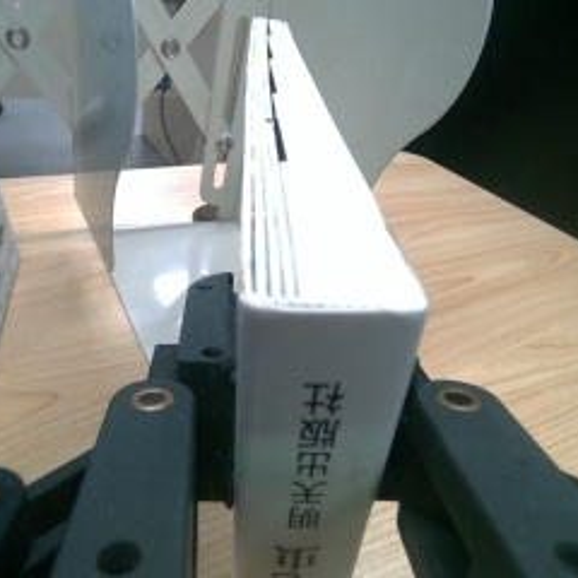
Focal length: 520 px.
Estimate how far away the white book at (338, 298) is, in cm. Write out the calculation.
Physical size ≈ 2.0 cm
Edges: (239, 298), (425, 298)
Size in the image = 425 − 239 = 186 px
Depth = focal length × physical size ÷ size in the image = 520 × 2.0 ÷ 186 = 5.6 cm
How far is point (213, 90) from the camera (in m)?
0.274
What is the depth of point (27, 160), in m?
1.702
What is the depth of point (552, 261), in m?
0.355
